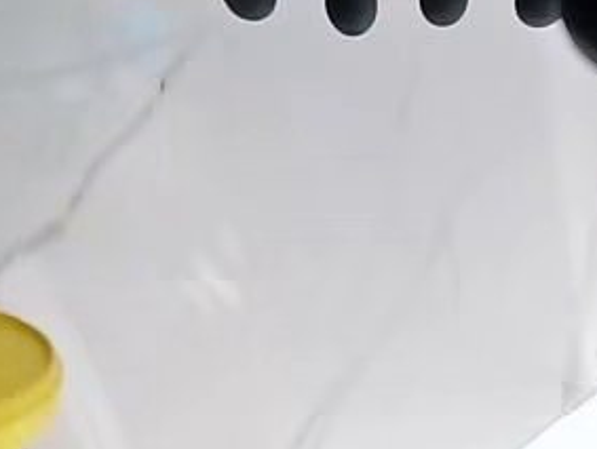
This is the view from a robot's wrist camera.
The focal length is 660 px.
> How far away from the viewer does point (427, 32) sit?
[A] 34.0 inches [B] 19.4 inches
[A] 34.0 inches
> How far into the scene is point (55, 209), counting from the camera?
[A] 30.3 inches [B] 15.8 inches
[A] 30.3 inches
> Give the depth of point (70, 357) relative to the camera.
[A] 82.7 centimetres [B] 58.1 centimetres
[A] 82.7 centimetres
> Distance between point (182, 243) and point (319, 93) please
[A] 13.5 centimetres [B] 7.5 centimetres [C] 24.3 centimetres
[C] 24.3 centimetres
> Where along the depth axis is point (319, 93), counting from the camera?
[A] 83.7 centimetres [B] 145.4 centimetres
[A] 83.7 centimetres
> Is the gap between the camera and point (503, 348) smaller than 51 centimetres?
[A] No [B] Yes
[A] No
